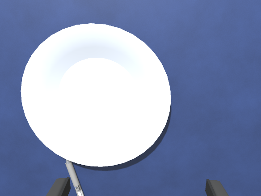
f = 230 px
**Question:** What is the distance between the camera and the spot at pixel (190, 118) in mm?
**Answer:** 316

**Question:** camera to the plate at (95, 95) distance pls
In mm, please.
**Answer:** 302

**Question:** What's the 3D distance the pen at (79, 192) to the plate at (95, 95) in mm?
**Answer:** 152

